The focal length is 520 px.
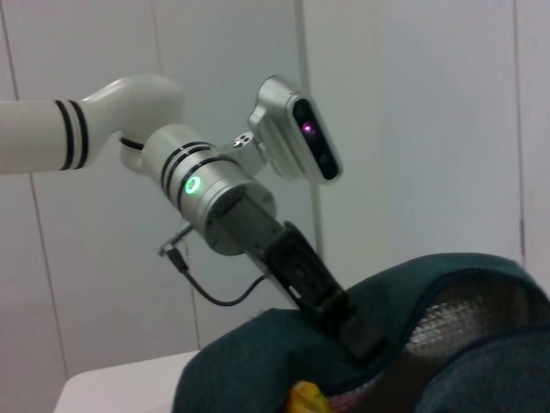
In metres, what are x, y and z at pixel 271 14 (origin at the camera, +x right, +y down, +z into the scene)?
(-0.023, -0.473, 1.277)

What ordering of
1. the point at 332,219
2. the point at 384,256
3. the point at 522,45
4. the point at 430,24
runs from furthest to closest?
the point at 332,219 → the point at 384,256 → the point at 430,24 → the point at 522,45

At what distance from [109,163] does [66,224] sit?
0.660 ft

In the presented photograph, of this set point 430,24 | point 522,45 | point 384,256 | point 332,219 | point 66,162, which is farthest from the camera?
point 332,219

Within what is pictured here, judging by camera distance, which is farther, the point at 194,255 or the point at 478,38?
the point at 194,255

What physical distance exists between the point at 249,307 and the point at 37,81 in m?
0.794

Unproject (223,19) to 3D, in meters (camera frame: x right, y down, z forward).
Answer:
(-0.141, -0.461, 1.277)

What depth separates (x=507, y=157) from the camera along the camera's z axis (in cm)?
61.6

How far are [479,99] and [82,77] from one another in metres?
0.992

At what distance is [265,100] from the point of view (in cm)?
40.9

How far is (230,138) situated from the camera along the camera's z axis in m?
1.337

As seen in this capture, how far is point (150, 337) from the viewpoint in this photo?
1.443 metres

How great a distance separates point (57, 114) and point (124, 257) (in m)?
1.039

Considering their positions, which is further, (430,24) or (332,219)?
(332,219)

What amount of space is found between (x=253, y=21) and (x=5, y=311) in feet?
3.292

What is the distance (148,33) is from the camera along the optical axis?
1.278 metres

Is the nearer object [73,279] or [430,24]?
[430,24]

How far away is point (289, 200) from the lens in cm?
138.3

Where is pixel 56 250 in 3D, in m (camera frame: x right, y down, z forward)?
(-0.595, 0.113, 1.392)

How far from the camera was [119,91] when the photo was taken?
17.34 inches

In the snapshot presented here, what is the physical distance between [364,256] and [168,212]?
0.570m

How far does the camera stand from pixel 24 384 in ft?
4.757

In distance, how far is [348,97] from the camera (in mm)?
1037
